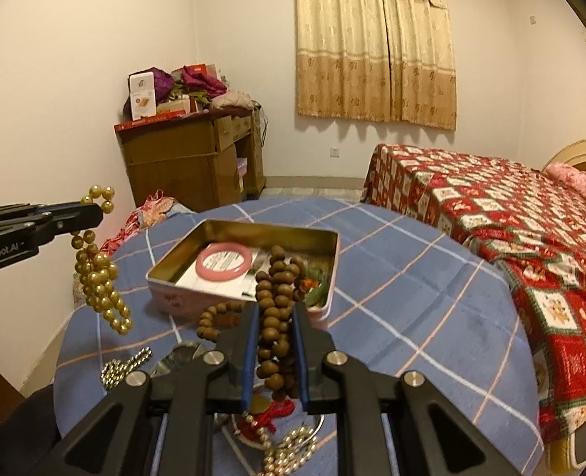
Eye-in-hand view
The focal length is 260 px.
[request] What distance separates the point at [285, 323] from the camera? (in m)
[reply] 0.106
[request] What distance separates the point at [282, 158] from the camera? (in m)
[reply] 2.340
[request] What distance separates the point at [296, 144] from the camera? (in m)
[reply] 2.260
[request] What distance separates the point at [461, 100] from the camera? (in m)
[reply] 1.788
